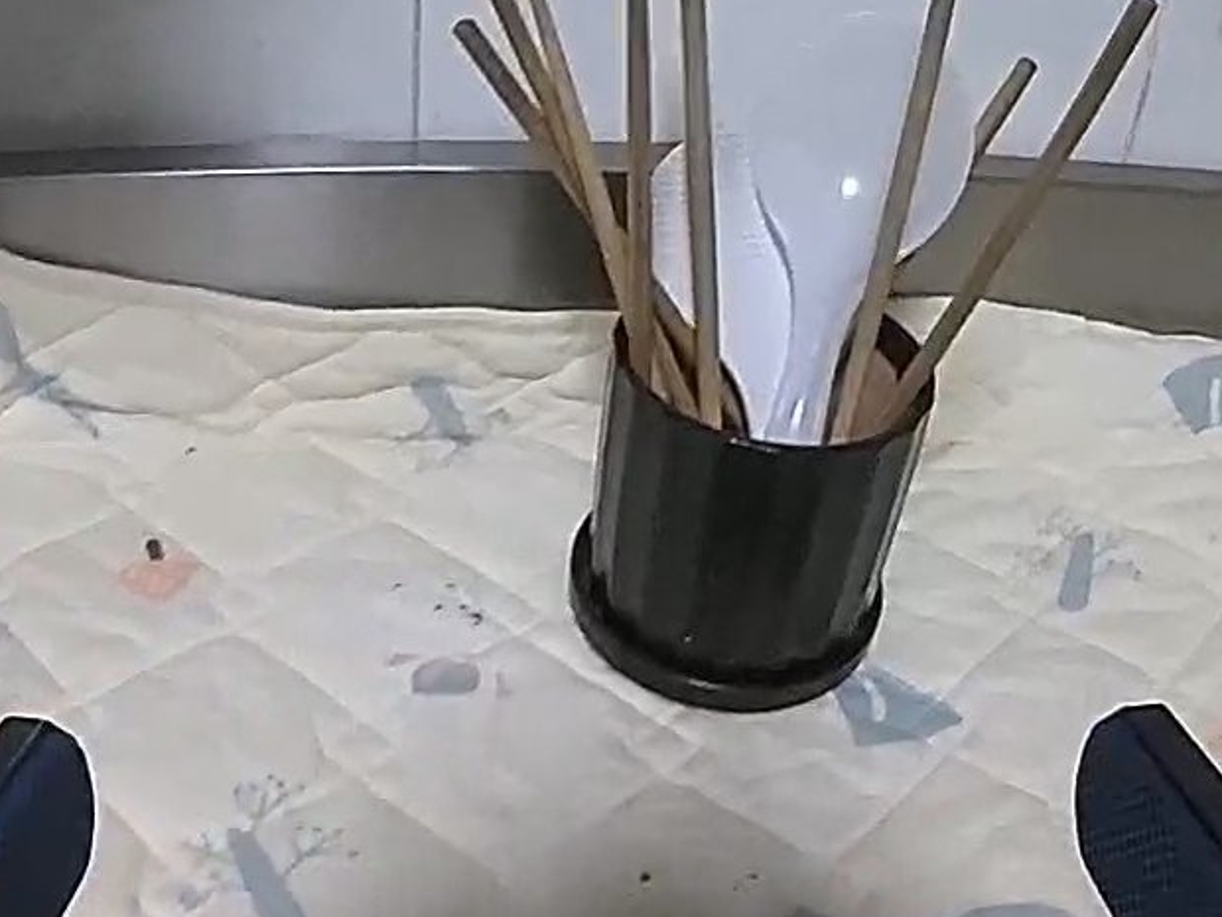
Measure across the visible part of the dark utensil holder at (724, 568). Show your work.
Real span ~ 9.4 cm
Edges: (595, 503), (883, 558)
Apparent span = sqrt((883 - 595)**2 + (558 - 503)**2) = 293 px
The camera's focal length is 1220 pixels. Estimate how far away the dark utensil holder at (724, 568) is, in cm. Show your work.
Distance from the camera = focal length * real span / apparent span = 1220 * 9.4 / 293 = 39.1 cm
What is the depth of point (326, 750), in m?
0.366
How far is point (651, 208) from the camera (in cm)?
40.5
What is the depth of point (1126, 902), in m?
0.097
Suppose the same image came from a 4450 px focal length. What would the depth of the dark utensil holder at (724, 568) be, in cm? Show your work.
Distance from the camera = focal length * real span / apparent span = 4450 * 9.4 / 293 = 142.8 cm
